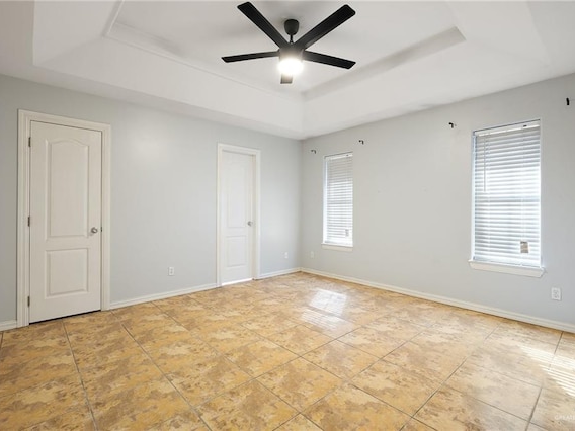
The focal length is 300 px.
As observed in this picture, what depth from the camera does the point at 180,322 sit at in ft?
10.8

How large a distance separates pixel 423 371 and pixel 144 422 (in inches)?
76.9

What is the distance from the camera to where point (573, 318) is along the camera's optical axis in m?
3.02

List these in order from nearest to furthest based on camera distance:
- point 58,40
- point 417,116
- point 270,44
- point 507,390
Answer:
point 507,390, point 58,40, point 270,44, point 417,116

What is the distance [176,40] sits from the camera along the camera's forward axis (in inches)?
131

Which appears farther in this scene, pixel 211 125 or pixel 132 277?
pixel 211 125

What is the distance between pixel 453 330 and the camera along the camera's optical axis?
3.09 metres

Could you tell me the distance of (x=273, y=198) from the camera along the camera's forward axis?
18.1 ft

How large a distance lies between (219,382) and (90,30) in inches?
128

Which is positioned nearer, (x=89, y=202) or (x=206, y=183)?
(x=89, y=202)

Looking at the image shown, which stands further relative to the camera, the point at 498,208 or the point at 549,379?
the point at 498,208

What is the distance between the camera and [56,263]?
3.37 metres

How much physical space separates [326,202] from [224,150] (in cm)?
208

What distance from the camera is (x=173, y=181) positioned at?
4252 millimetres

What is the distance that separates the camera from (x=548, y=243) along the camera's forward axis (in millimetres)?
3164

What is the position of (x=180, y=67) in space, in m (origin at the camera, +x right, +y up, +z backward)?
(-1.32, 1.83, -3.69)

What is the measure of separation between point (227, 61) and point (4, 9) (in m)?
1.65

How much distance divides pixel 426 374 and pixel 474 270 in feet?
6.58

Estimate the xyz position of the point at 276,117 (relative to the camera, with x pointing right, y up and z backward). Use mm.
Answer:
(-171, 1576, -4824)

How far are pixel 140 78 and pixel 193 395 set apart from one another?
3315mm

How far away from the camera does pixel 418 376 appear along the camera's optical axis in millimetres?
2218

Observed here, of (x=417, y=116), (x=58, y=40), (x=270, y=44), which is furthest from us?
(x=417, y=116)

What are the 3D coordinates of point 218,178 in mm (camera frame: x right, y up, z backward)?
(-1086, 580, -4691)
